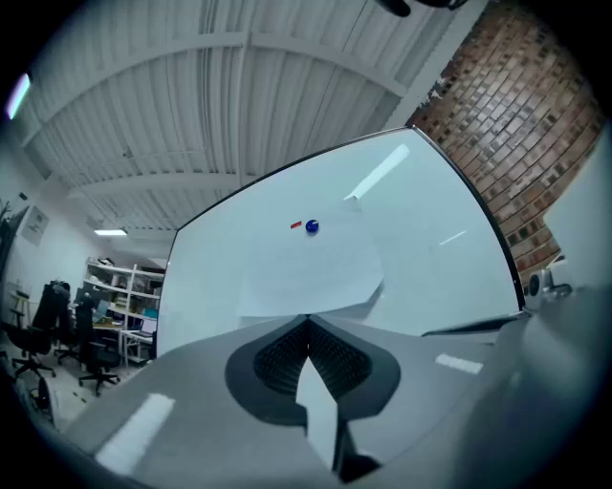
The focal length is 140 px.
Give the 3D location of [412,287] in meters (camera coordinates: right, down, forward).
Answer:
(0.179, 0.073, 0.206)

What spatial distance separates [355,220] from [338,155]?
27.1 cm

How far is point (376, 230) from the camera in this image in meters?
0.28

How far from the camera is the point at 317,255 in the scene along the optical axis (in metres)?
0.31

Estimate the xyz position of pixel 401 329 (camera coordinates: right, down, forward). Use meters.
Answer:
(0.152, 0.139, 0.186)

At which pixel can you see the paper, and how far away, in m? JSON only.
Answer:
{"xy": [311, 272], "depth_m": 0.295}

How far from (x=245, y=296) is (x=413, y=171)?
1.750ft

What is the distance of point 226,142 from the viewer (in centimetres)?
169.7

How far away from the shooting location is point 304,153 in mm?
2034

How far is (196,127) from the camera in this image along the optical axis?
135.5 cm

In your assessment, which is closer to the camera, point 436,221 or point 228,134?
point 436,221

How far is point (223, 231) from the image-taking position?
51.1cm

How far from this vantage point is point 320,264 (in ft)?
0.97

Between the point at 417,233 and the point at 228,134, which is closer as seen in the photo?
the point at 417,233

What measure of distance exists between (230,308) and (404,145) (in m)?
0.69

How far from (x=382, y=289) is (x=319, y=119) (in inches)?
89.63

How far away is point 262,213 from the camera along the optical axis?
0.45m
